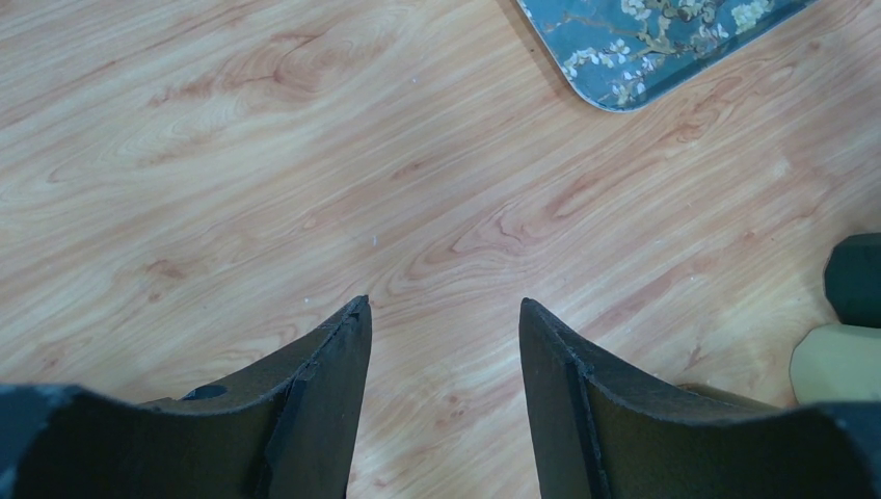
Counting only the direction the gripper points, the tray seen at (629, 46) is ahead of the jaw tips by 28cm.
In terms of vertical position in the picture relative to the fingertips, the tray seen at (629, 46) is further up.
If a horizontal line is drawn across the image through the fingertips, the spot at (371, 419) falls below it.
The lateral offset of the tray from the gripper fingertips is 15cm right.
